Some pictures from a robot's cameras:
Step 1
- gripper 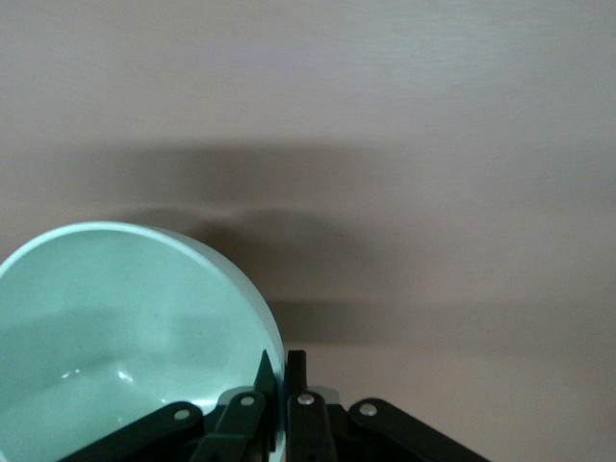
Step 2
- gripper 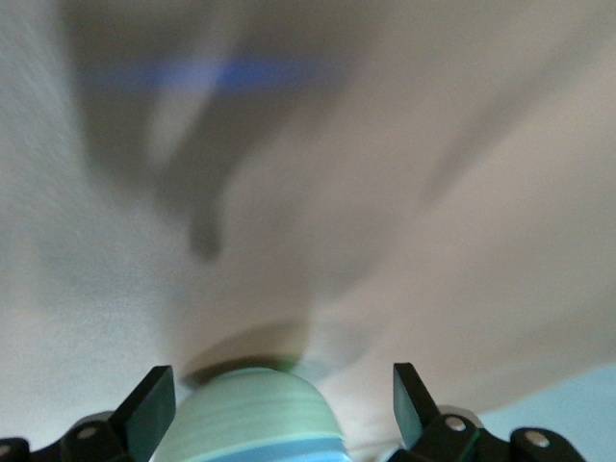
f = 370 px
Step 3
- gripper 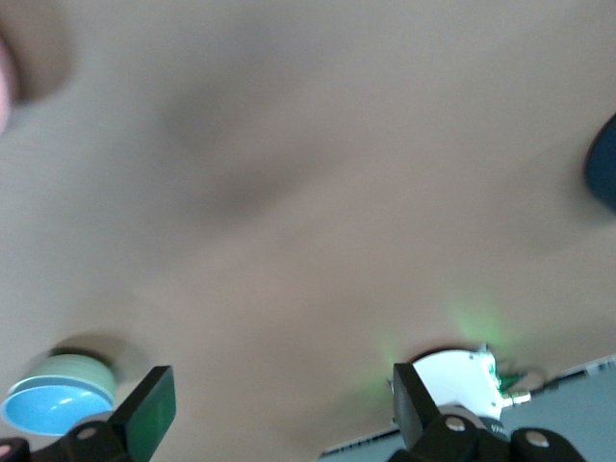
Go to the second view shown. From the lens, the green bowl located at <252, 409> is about 23 cm away.
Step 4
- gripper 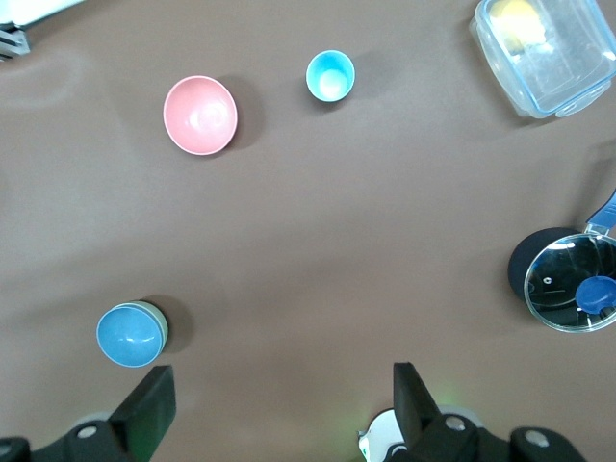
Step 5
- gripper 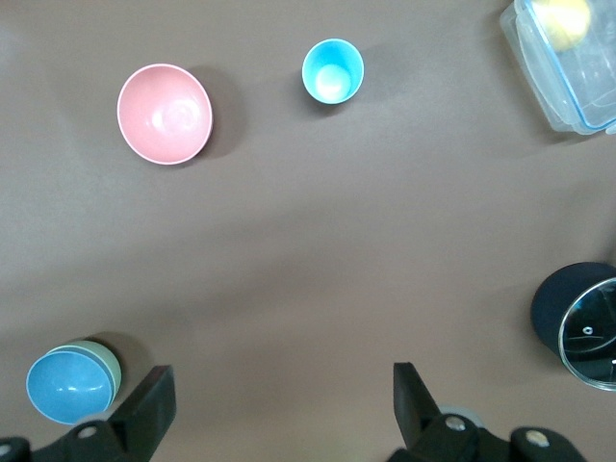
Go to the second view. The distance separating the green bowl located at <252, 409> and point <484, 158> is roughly 20 cm.
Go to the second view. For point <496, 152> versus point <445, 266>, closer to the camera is point <496, 152>.
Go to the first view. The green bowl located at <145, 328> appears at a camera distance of 19 cm.
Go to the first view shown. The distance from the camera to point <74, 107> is 19 cm.
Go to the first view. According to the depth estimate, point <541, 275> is 20 cm from the camera.
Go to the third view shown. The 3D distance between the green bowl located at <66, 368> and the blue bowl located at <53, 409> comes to 10 cm.
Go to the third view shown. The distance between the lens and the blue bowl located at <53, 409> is 56 cm.
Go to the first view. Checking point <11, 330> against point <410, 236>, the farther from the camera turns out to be point <410, 236>.
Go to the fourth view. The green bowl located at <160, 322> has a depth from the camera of 77 cm.
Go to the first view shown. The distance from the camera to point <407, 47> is 17 cm.
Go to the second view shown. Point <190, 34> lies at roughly 9 cm from the camera.
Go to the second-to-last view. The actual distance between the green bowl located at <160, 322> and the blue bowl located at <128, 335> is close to 9 cm.
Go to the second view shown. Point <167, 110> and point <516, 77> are 12 cm apart.
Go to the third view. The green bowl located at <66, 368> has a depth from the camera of 52 cm.
